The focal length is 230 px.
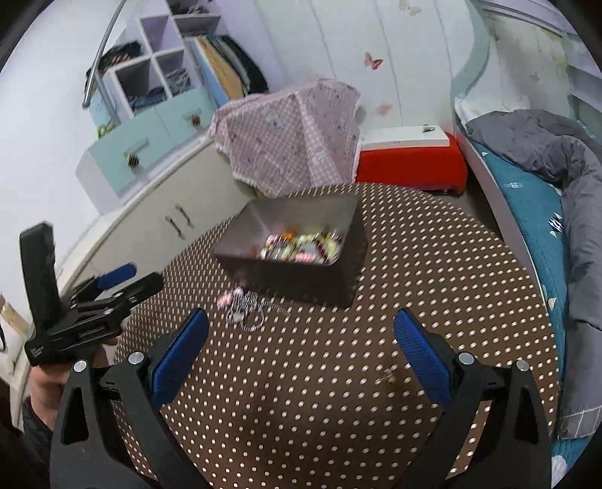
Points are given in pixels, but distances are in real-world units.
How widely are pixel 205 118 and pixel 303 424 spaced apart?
1283 millimetres

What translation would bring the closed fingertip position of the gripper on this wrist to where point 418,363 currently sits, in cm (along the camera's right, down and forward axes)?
(4.8, 1.2, -5.2)

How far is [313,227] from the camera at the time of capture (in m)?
0.280

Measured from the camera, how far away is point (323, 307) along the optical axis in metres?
0.223

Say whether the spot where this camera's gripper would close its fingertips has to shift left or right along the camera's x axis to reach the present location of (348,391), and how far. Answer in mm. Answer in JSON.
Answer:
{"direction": "right", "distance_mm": 37}

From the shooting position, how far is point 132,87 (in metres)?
0.751

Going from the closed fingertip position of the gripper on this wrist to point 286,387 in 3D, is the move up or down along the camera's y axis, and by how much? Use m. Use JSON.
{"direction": "down", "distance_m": 0.085}

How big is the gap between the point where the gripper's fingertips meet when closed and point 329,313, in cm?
9.5

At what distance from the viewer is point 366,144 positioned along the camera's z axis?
1264mm

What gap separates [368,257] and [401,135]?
1.294m

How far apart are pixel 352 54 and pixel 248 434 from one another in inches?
67.01

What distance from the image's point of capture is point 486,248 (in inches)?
7.70

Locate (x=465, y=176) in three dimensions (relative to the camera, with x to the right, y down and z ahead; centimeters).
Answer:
(100.7, -42.1, 110.2)

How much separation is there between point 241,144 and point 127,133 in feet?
1.822

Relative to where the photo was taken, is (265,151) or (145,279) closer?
(145,279)

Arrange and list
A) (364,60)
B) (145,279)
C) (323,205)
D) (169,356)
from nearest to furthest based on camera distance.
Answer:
(169,356) → (145,279) → (323,205) → (364,60)

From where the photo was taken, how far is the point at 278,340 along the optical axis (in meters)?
0.210

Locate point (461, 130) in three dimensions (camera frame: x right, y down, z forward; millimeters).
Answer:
(981, -700, 1027)

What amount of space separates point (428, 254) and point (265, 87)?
1.520 metres

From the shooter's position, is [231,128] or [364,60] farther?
[364,60]

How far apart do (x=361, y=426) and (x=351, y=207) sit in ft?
0.671

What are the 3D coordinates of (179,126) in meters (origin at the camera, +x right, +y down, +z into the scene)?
(-0.570, -0.564, 0.885)

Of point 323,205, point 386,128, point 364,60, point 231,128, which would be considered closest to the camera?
point 323,205

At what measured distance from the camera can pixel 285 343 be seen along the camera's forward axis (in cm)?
20.6

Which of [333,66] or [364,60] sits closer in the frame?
[364,60]

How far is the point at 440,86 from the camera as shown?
1.020 m

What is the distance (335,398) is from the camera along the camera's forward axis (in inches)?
6.04
